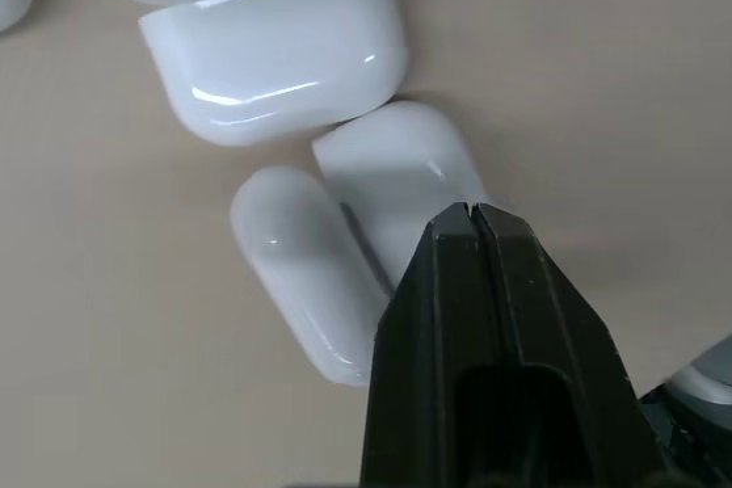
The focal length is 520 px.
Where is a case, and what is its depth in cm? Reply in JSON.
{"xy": [400, 183], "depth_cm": 10.8}
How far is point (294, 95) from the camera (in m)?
0.100
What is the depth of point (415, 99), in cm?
12.1
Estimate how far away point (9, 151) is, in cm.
11.0
